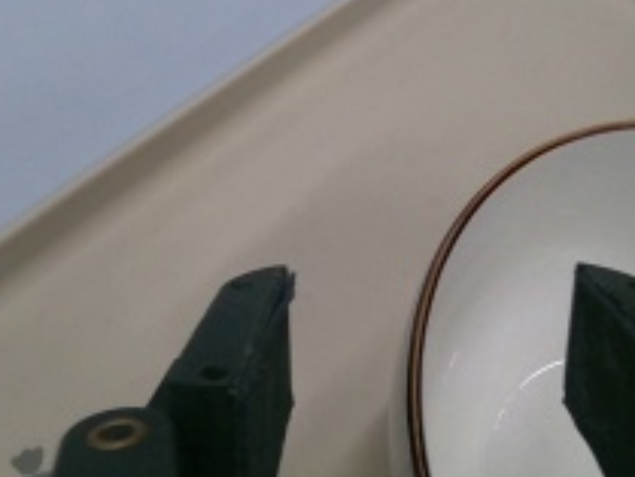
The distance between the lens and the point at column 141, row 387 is 14.9 centimeters.
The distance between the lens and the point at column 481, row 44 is 21.5 centimeters.
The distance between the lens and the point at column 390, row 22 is 21.4 centimeters.
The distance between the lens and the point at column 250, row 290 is 9.5 centimeters.
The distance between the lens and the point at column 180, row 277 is 16.3 centimeters.
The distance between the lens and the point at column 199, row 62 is 20.0 centimeters.
